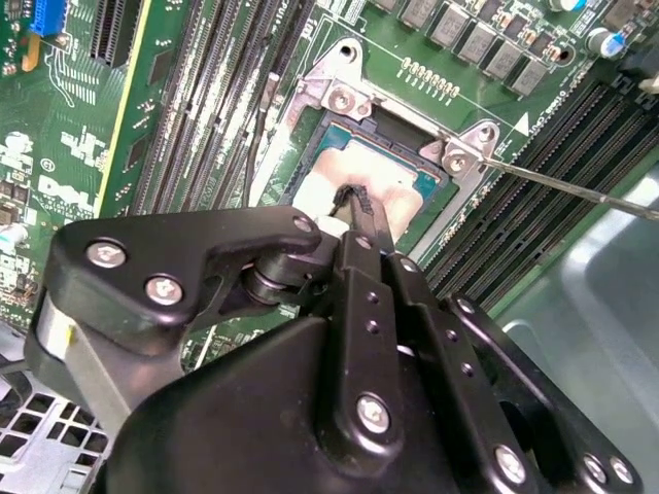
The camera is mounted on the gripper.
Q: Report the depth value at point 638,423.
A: I'd say 4.9 in.
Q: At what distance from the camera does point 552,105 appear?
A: Somewhere near 5.5 in.
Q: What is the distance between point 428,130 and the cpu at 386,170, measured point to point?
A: That's roughly 0.8 in.
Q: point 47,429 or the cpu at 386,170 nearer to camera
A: The cpu at 386,170 is in front.
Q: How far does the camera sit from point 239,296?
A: Somewhere near 4.4 in.
